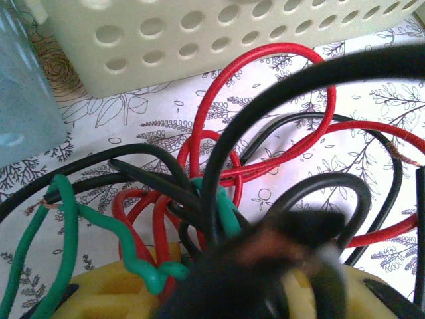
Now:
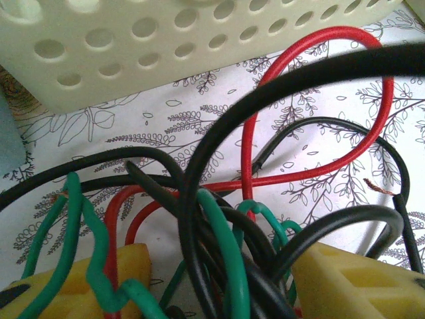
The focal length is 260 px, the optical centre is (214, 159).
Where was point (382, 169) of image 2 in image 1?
[392, 164]
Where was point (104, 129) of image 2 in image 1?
[138, 114]
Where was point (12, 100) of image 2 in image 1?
[52, 82]
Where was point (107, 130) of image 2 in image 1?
[141, 115]
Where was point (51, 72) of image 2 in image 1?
[103, 55]
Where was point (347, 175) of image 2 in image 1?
[361, 168]
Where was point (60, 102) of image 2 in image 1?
[102, 86]
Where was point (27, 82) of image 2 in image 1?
[80, 64]
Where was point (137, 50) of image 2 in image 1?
[181, 40]
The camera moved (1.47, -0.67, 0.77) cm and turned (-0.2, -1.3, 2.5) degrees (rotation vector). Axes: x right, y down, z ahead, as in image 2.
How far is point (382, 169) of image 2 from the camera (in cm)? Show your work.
Same point in image 1: (392, 164)
Lens distortion: small
Corrected for the turn = (392, 164) rotated by (0.2, 1.3, -2.5) degrees = (401, 155)
Parallax in x = 401 - 382 = 19 px
Pixels from centre = 401 - 214 = 187 px
Depth = (focal length · move right - pixels from centre · move ahead) / parallax = (260 · 1.47 - 187 · 0.77) / 19 = (382.2 - 143.99) / 19 = 238.21 / 19 = 12.5 cm
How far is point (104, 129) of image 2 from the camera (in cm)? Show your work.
Same point in image 1: (138, 114)
Lens distortion: small
Corrected for the turn = (138, 114) rotated by (0.2, 1.3, -2.5) degrees = (142, 117)
Parallax in x = 142 - 104 = 38 px
Pixels from centre = 142 - 214 = -72 px
Depth = (focal length · move right - pixels from centre · move ahead) / parallax = (260 · 1.47 - (-72) · 0.77) / 38 = (382.2 - (-55.44)) / 38 = 437.64 / 38 = 11.5 cm
